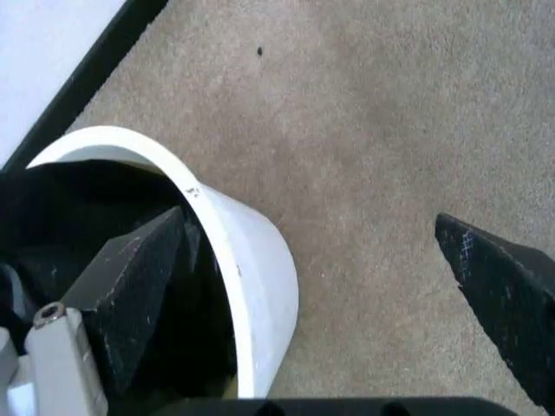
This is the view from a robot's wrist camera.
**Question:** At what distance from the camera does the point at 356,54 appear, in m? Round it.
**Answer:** 0.43 meters

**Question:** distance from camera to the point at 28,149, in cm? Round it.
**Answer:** 56 centimeters

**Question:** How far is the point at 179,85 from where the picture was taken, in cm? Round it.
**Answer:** 51 centimeters

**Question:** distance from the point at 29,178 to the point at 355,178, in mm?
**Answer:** 367 millimeters

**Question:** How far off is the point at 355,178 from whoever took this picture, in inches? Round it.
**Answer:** 16 inches

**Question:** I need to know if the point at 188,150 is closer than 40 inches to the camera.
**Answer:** Yes

